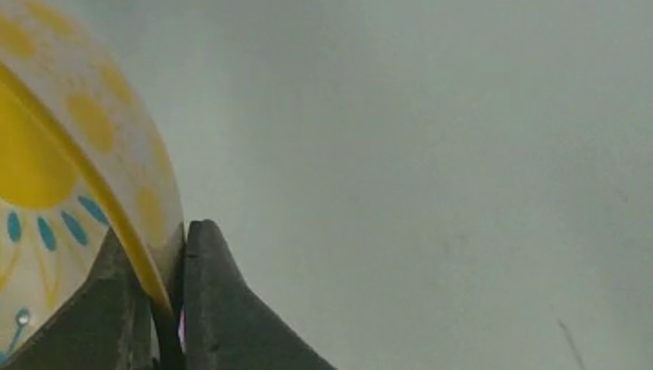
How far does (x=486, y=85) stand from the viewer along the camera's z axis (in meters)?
0.465

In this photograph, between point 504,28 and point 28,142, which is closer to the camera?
point 28,142

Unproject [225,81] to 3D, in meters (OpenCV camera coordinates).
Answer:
(-0.062, -0.063, 0.478)

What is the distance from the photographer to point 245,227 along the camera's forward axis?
431mm

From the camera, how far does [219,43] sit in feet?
1.617

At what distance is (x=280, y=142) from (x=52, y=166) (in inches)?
11.79

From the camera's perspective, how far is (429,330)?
1.312 feet

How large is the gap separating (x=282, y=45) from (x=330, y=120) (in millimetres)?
64

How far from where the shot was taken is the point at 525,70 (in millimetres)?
468

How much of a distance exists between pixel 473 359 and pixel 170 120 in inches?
8.38

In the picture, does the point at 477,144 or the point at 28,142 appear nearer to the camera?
the point at 28,142

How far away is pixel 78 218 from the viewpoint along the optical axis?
159 millimetres

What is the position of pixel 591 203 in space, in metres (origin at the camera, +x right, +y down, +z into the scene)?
(0.129, 0.008, 0.427)

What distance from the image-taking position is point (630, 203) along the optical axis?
0.426m

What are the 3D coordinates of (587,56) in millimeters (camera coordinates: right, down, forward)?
(141, -72, 469)

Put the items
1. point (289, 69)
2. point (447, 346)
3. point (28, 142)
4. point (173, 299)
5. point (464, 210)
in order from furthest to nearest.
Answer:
point (289, 69) → point (464, 210) → point (447, 346) → point (28, 142) → point (173, 299)

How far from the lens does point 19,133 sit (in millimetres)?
156

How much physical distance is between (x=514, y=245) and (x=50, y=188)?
29.8 centimetres

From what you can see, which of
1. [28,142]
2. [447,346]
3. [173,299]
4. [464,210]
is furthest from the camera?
[464,210]

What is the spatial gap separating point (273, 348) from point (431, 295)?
1.073ft

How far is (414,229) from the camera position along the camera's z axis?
1.396ft

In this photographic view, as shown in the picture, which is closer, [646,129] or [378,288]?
[378,288]
